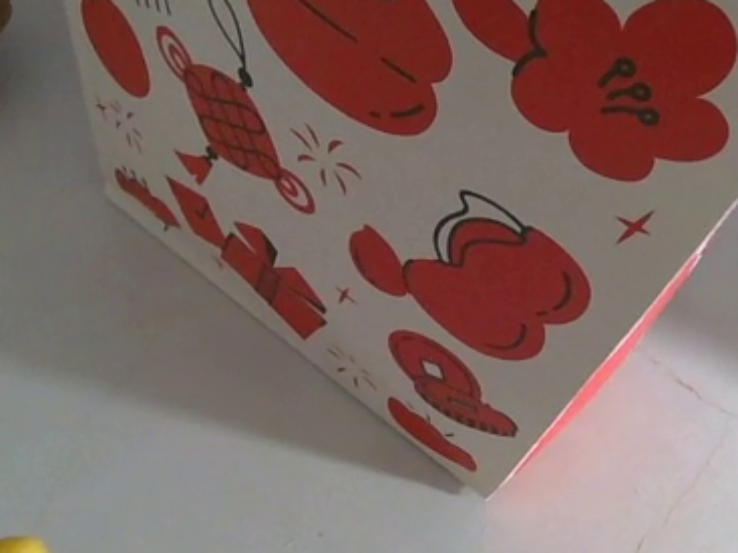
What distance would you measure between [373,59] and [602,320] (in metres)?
0.08

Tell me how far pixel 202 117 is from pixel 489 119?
0.11m

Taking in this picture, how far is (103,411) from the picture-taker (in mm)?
301

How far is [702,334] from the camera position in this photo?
1.194ft

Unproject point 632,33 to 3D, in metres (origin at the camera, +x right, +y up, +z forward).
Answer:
(0.046, 0.042, 0.135)

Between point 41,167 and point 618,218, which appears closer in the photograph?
point 618,218

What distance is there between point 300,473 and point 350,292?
8.0 centimetres

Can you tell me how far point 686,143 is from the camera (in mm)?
142

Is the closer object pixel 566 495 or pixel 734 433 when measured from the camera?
pixel 566 495

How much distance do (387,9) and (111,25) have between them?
4.63 inches

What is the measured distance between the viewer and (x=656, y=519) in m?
0.31

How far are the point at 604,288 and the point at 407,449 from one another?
0.491ft

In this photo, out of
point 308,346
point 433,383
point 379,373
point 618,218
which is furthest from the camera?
point 308,346

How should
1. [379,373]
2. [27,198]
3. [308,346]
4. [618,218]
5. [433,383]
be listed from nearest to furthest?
[618,218] → [433,383] → [379,373] → [308,346] → [27,198]

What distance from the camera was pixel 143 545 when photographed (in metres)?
0.28

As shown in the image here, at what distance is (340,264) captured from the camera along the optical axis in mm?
255

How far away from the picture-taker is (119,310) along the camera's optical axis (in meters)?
0.33

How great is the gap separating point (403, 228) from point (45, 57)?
260 millimetres

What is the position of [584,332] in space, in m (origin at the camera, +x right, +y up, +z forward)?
(0.055, -0.014, 0.197)

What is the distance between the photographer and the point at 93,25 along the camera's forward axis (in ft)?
0.85

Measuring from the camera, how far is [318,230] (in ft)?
0.82

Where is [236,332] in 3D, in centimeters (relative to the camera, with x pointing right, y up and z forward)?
(-5.3, -2.3, 32.8)

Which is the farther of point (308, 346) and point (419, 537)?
point (308, 346)
